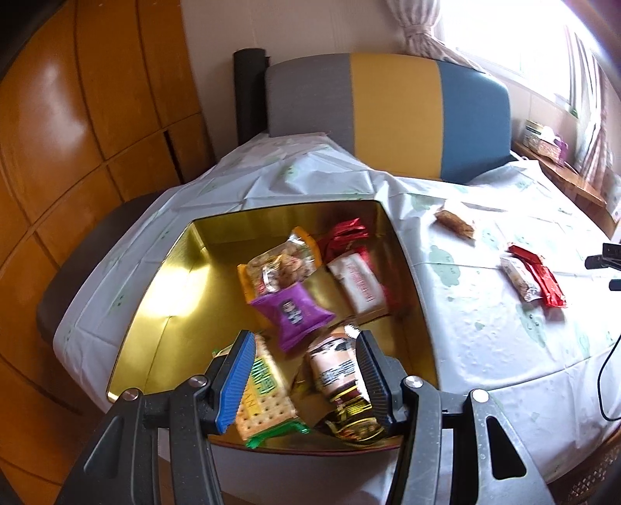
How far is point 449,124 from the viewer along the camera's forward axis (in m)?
0.708

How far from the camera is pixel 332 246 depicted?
276 mm

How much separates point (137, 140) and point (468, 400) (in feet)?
3.891

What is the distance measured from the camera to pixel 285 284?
0.834 feet

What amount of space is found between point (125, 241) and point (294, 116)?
2.673ft

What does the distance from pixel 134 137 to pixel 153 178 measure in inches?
8.98

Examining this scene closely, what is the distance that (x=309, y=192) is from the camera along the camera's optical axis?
430 mm

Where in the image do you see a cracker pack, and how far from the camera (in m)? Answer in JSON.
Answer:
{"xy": [264, 384], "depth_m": 0.175}

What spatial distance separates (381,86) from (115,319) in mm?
1088

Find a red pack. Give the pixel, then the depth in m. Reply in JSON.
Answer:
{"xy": [345, 235], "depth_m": 0.276}

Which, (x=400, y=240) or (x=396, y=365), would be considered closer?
(x=396, y=365)

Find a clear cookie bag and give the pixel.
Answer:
(281,264)

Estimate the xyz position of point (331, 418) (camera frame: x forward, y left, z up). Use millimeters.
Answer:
(141, -18, -102)

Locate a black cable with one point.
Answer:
[599,383]

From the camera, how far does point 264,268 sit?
0.835 feet

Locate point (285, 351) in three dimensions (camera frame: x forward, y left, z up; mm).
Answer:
(204, 18, -71)

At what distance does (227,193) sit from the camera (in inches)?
18.52

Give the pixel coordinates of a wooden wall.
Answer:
(78, 116)

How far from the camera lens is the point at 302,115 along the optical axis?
2.794ft

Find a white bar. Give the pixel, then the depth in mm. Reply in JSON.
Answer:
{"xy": [358, 283], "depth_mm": 231}

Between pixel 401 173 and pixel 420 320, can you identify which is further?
pixel 401 173

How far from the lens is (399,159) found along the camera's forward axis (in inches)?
33.93

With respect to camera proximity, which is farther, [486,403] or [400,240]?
[400,240]
